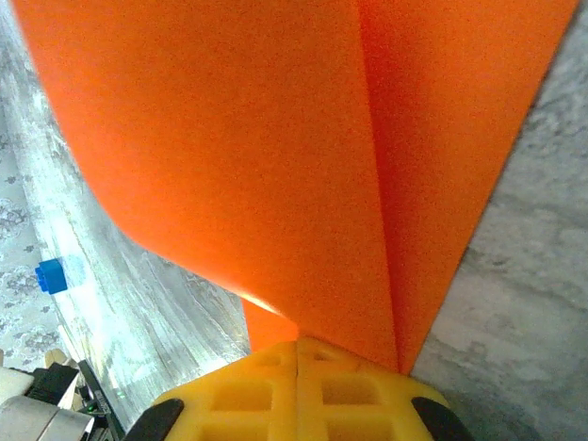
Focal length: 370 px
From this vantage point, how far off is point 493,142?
~4.9 cm
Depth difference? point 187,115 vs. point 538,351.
~4.6 cm
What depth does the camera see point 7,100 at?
~45.3 cm
